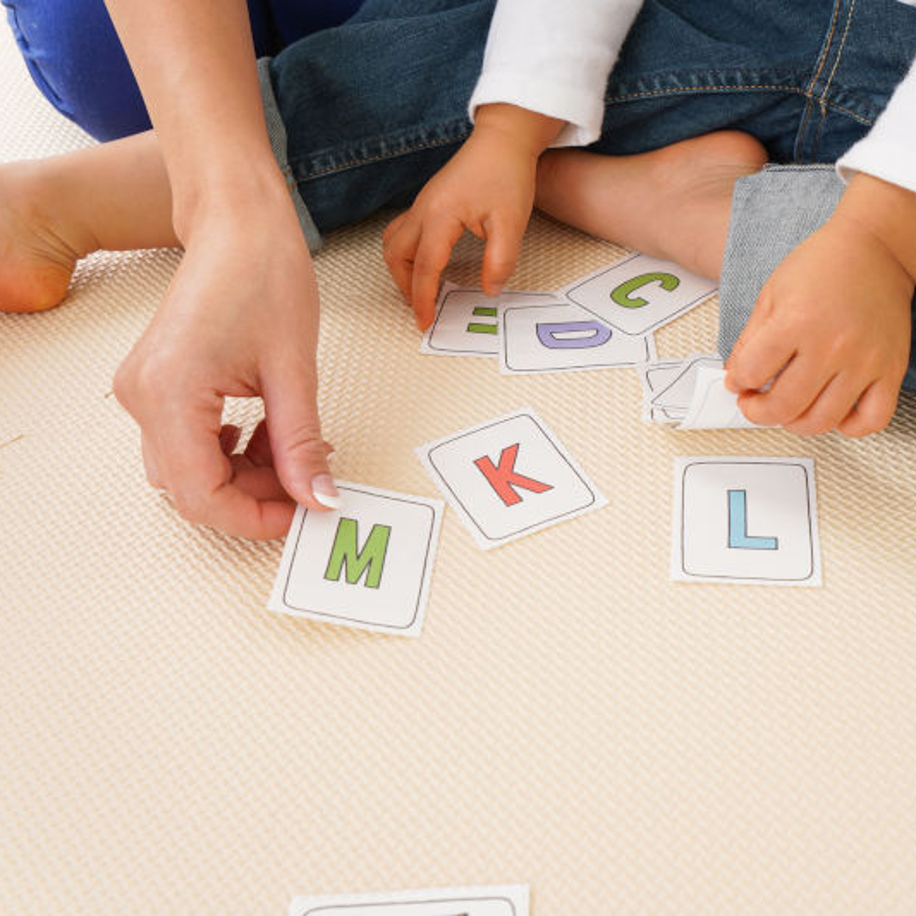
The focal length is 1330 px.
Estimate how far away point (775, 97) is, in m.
0.676
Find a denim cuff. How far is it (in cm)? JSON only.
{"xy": [769, 234], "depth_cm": 61.8}
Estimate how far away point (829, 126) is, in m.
0.664
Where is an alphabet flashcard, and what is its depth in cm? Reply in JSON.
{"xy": [509, 478], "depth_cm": 60.3}
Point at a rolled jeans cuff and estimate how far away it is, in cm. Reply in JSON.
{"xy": [282, 153], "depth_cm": 67.4}
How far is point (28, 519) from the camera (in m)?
0.598
